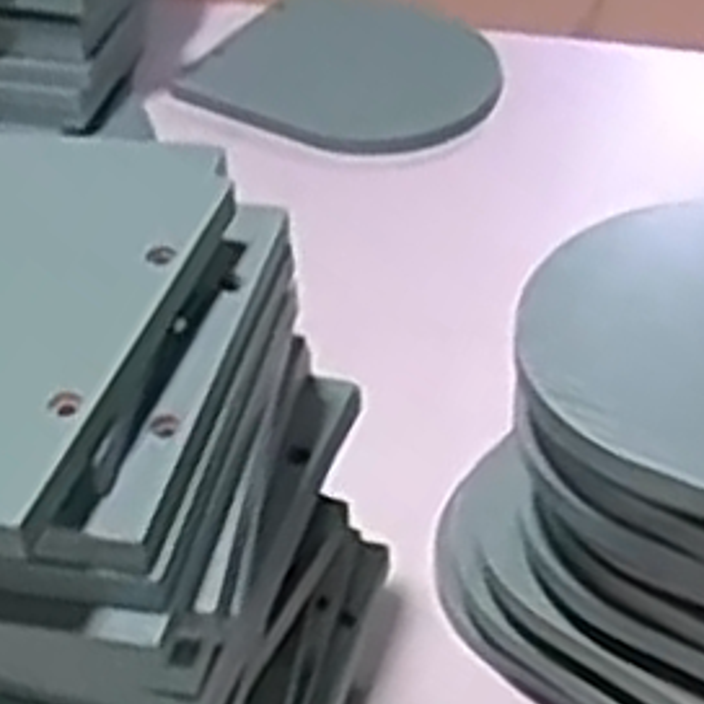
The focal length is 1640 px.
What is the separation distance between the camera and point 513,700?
63.7 cm

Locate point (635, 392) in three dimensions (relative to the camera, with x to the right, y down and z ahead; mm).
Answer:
(89, 13, 516)

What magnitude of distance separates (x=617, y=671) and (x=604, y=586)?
0.038 meters

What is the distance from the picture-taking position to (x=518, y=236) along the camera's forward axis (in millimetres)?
916

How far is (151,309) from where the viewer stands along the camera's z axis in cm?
44.4

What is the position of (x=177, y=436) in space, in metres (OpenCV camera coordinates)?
(-0.046, 0.022, 0.434)

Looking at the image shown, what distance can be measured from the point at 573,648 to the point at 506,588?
3.4 cm

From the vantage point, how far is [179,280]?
1.501 ft

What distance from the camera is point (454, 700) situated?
25.33 inches

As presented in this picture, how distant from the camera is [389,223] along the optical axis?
911 mm

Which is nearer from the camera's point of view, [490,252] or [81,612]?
[81,612]

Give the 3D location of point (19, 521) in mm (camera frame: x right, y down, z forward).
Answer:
(-77, 39, 384)

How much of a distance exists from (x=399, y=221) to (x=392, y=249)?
0.064 feet

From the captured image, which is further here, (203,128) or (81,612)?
(203,128)

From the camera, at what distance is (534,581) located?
0.589 meters

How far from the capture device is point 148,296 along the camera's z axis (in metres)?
0.449

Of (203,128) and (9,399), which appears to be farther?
(203,128)

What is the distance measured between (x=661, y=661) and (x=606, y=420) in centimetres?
10.2

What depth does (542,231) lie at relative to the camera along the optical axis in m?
0.925

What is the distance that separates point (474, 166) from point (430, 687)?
1.231 ft
